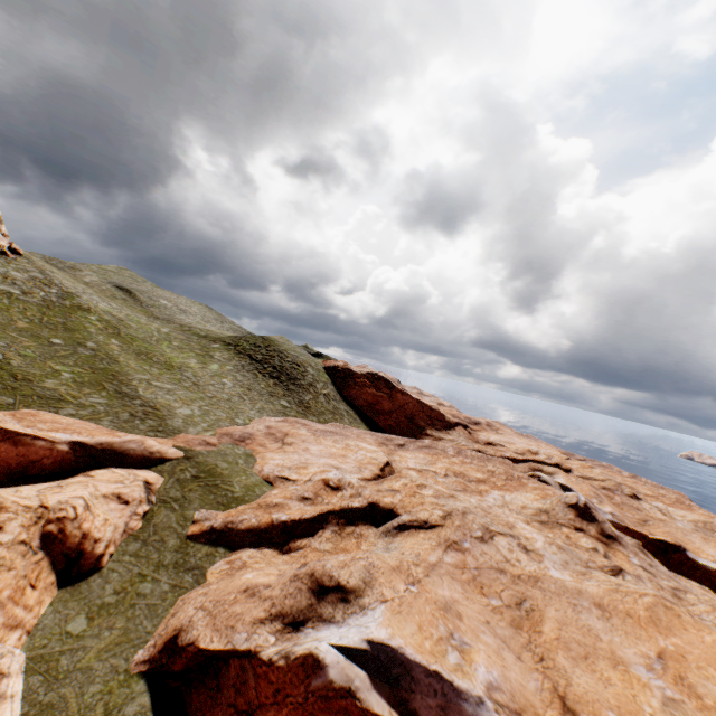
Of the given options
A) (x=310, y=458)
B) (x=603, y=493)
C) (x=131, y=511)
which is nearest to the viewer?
(x=131, y=511)

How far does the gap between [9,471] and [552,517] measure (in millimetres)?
39866

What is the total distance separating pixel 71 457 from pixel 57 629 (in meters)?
9.31

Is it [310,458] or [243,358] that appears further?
[243,358]

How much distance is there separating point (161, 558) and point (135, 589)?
6.31ft

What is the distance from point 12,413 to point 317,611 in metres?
22.0

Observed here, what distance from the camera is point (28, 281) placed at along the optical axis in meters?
40.9

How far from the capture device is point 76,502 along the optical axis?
1756 centimetres

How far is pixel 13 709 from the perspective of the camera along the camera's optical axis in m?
11.8

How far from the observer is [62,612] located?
14961 millimetres

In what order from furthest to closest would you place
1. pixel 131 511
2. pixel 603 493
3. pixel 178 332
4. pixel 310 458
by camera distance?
pixel 178 332
pixel 603 493
pixel 310 458
pixel 131 511

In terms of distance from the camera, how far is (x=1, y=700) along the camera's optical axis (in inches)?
465

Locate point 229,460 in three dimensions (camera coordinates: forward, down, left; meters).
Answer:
(28.09, 8.03, 10.05)

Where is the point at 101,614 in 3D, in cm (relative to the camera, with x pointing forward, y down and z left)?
(1552, 1113, 1113)

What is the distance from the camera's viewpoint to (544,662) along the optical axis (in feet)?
51.3

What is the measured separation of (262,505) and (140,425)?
39.1 feet

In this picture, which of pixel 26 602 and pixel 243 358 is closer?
pixel 26 602

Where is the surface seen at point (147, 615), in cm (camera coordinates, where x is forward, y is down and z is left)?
(1619, 1166, 954)

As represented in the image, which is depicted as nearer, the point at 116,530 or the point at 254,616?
the point at 254,616

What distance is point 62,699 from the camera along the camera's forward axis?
1255 centimetres

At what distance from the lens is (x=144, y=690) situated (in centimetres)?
1370

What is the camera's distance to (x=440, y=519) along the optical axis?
23.8m

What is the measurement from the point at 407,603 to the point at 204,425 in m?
22.6
